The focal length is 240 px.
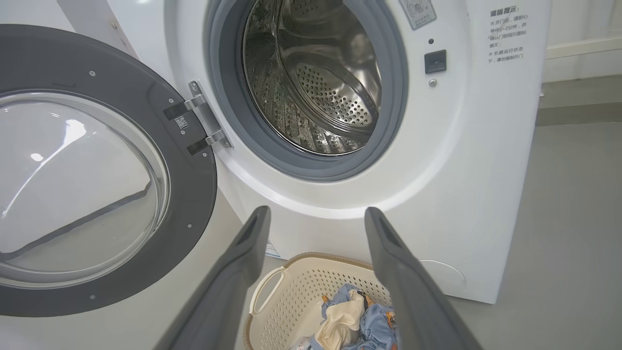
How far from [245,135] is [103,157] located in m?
0.230

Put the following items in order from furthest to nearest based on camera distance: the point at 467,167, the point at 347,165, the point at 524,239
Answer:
the point at 524,239, the point at 347,165, the point at 467,167

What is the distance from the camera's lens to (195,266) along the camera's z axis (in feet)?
2.521

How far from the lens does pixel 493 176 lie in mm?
275

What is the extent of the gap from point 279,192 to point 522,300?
49.8cm

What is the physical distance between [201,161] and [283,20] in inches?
15.11

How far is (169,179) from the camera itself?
1.381 ft

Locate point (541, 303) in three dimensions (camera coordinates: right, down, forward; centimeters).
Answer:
(41.1, 22.8, 40.5)

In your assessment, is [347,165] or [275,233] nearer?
[347,165]

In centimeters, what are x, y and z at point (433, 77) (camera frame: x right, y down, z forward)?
(13.3, -10.8, 25.7)

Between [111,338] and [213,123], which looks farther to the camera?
[111,338]

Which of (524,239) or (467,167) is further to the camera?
(524,239)

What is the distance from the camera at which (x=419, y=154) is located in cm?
32.1

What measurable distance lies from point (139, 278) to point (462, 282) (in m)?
0.595

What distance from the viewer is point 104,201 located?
0.402 meters

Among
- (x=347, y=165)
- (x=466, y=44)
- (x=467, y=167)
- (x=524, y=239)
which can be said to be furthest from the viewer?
(x=524, y=239)

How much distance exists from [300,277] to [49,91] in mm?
526

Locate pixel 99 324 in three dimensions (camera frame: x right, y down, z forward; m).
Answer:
(-0.634, 0.448, 0.680)

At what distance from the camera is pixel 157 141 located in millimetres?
393

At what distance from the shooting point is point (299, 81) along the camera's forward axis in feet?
2.088

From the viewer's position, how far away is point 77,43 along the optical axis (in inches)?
12.22

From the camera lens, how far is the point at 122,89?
13.81 inches

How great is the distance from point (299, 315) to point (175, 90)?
51.3cm
